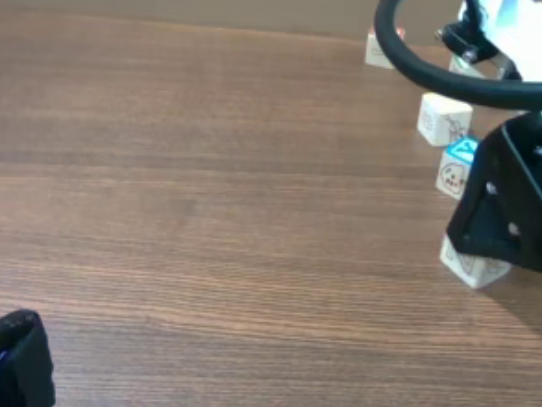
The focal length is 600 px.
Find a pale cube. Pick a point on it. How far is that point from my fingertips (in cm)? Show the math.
Where the fingertips would meet: pixel (338, 342), depth ≈ 9.5 cm
Pale cube: pixel (444, 115), depth ≈ 44.6 cm
Ahead = object depth - fingertip depth = 44.6 - 9.5 = 35.1 cm
Right of the fingertips ≈ 7.5 cm
Down from the fingertips ≈ -4.5 cm
Straight-line distance = √(ahead² + right² + down²) = √(35.1² + 7.5² + (-4.5)²) = 36.2 cm
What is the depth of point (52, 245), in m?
0.333
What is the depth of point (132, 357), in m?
0.277
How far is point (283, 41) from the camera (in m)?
0.596
